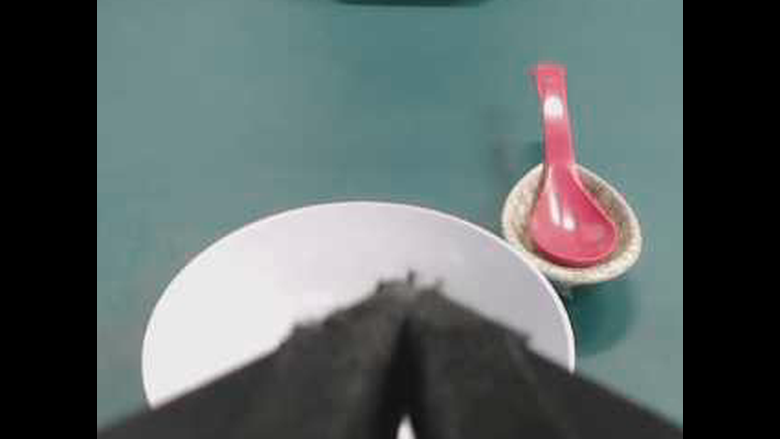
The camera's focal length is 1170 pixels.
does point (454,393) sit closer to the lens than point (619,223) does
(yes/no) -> Yes.
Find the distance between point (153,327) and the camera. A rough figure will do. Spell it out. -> Forty-three centimetres.
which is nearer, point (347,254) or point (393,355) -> Point (393,355).
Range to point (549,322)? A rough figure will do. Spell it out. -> Forty-three centimetres.
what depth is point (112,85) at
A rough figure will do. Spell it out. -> Sixty centimetres.
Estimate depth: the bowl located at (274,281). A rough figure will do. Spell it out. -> Forty-eight centimetres.
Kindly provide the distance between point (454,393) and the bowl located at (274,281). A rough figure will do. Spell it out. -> Forty centimetres.
